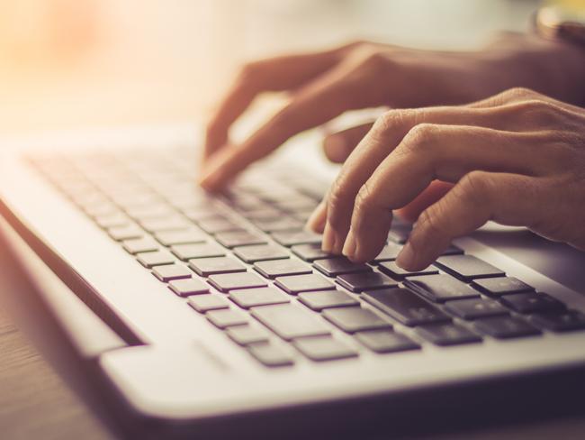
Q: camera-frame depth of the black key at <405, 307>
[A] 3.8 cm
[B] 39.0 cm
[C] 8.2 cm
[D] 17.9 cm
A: B
